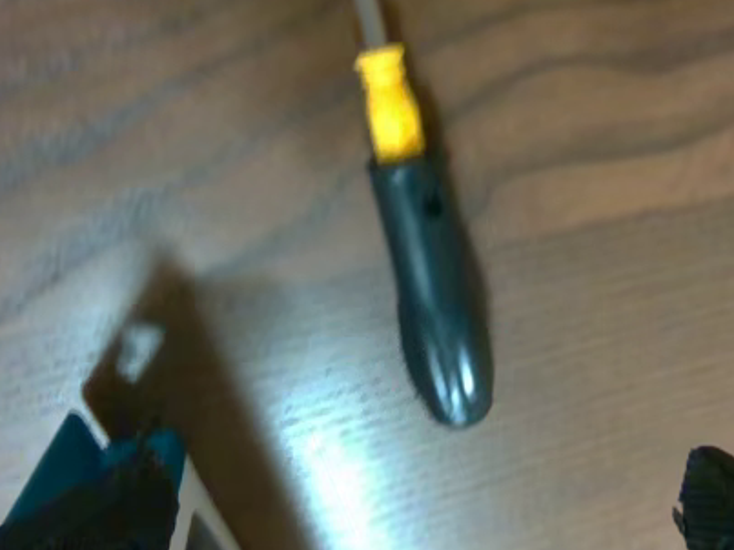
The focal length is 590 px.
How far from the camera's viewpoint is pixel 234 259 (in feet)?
0.505

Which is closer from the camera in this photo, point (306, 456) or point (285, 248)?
point (285, 248)

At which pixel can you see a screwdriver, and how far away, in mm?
(430, 301), 144 mm

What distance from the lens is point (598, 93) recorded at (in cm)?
14.2

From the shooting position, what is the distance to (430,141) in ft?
0.476

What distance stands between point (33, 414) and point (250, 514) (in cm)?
6.8

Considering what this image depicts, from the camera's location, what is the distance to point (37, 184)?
14.4 centimetres

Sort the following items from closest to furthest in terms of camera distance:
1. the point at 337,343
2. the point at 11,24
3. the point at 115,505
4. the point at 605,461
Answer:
the point at 115,505, the point at 11,24, the point at 337,343, the point at 605,461

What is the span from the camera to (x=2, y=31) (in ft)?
0.432

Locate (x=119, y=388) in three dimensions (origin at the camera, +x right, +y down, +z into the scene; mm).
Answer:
(-67, 31, 167)

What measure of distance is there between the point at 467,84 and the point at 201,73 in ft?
0.200

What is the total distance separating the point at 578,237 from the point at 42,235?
136 millimetres

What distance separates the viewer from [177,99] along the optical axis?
138 millimetres

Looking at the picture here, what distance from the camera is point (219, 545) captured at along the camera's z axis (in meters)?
0.179

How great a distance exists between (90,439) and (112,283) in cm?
4.3

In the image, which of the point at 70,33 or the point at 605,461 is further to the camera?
the point at 605,461

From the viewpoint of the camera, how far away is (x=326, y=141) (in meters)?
0.144

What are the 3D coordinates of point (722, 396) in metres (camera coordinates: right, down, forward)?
(0.116, 0.040, 0.182)
